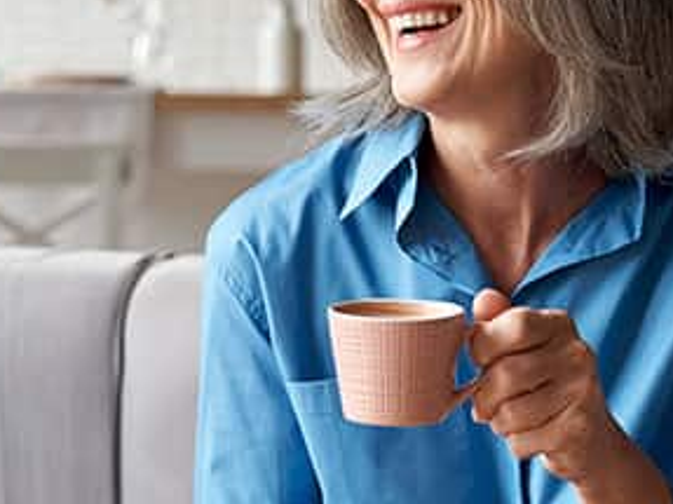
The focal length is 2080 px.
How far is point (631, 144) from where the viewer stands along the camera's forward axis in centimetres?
130

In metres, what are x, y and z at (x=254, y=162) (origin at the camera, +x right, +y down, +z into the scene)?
(-0.18, -0.20, 4.59)

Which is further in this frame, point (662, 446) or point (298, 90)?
point (298, 90)

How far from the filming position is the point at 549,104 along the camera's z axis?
1312 millimetres

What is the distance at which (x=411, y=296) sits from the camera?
52.1 inches

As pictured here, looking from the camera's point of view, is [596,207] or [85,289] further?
[85,289]

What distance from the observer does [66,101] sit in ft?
14.8

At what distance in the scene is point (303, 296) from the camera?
4.45 ft

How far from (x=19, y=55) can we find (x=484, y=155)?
5814 mm

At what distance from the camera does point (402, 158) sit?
1346mm

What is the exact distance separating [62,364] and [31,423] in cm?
6

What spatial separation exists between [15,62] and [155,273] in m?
5.28

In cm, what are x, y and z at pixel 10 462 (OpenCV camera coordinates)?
(-28, 18, 178)

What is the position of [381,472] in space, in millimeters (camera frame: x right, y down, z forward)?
(28, 140, 1321)

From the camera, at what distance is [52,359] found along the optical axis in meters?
1.79

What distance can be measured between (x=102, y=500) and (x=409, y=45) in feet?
2.13

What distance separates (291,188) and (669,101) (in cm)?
26

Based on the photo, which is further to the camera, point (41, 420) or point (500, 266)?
point (41, 420)

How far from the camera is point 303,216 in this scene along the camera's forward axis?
4.51ft

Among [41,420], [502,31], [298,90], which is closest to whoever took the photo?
[502,31]

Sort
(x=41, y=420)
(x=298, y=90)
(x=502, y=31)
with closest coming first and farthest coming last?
(x=502, y=31) < (x=41, y=420) < (x=298, y=90)

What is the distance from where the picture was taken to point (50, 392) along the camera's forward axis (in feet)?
5.85

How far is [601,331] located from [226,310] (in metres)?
0.25
